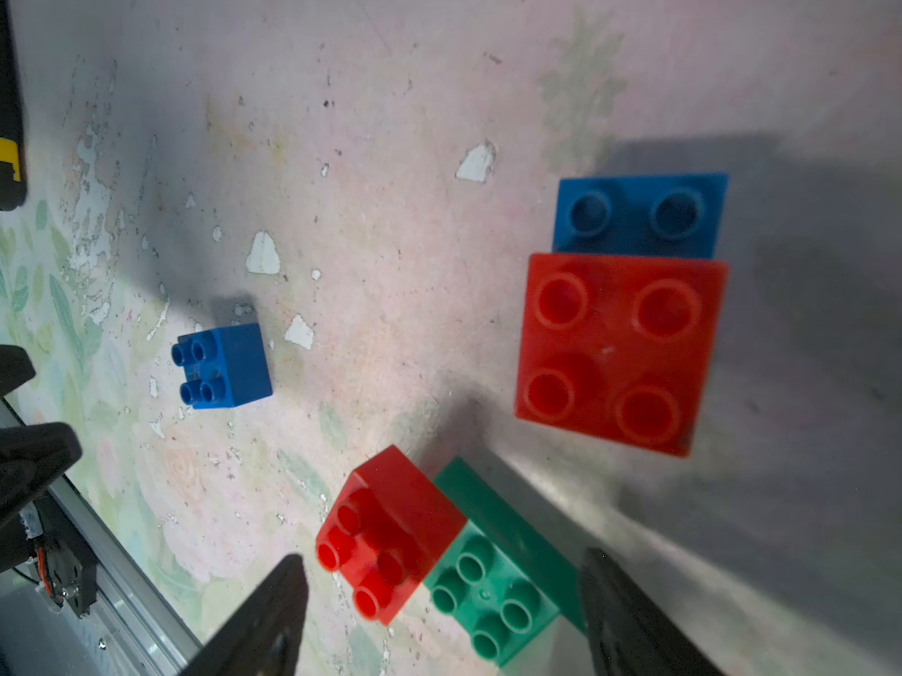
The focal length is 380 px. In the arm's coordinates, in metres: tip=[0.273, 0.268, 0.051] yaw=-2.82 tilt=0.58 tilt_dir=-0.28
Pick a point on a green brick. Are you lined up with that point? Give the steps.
Green brick: pixel (479, 585)
Where the gripper would land: (451, 539)
Offset right in the picture ≈ 0.004 m
Offset up in the picture ≈ -0.019 m
Picture right, in the arm's axes = (cos(yaw), sin(yaw)) = (cos(-2.82), sin(-2.82)) = (-0.949, -0.316)
Picture up, in the arm's axes = (-sin(yaw), cos(yaw)) = (0.316, -0.949)
Move = offset right × picture right + offset up × picture up = 0.004 × (-0.949, -0.316) + (-0.019) × (0.316, -0.949) = (-0.010, 0.017) m
Target = tip + move = (0.273, 0.268) + (-0.010, 0.017) = (0.263, 0.285) m
Distance to move = √((-0.010)² + 0.017²) = 0.01972 m
Lined up (within 0.02 m)? 0.01972 < 0.02, so yes
